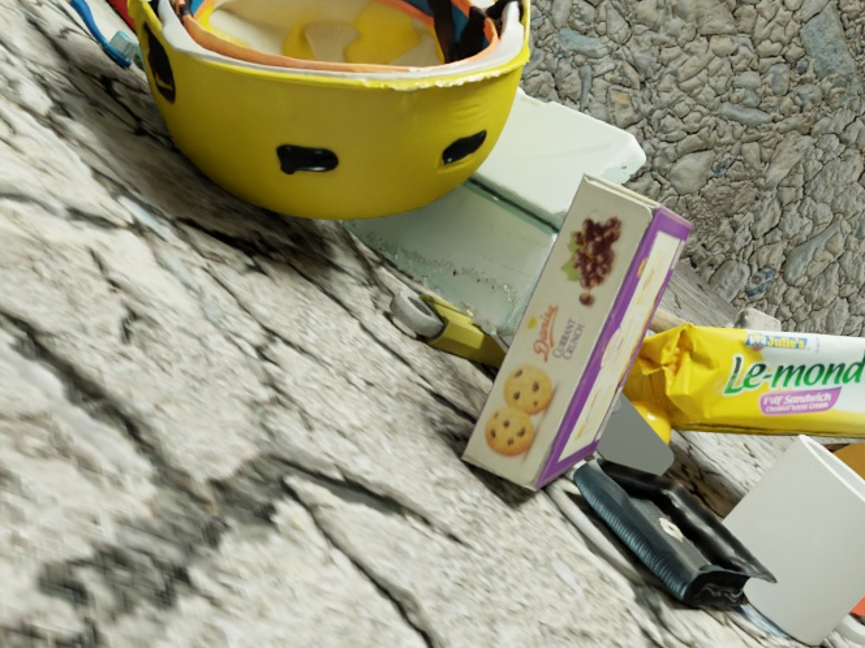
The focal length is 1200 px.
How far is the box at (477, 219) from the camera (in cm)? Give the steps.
Endpoints: (566, 106), (425, 287)
Physical size ≈ 13.6 cm
Size in pixels = √((566 − 425)² + (287 − 106)²) = 229 px
Depth = focal length × physical size ÷ size in pixels = 1200 × 13.6 ÷ 229 = 71.3 cm
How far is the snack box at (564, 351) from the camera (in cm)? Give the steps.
Endpoints: (640, 195), (513, 484)
Physical size ≈ 15.9 cm
Size in pixels = √((640 − 513)² + (484 − 195)²) = 316 px
Depth = focal length × physical size ÷ size in pixels = 1200 × 15.9 ÷ 316 = 60.4 cm
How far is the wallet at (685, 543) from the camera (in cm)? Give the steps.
Endpoints: (592, 457), (737, 605)
Physical size ≈ 11.1 cm
Size in pixels = √((737 − 592)² + (605 − 457)²) = 207 px
Depth = focal length × physical size ÷ size in pixels = 1200 × 11.1 ÷ 207 = 64.3 cm
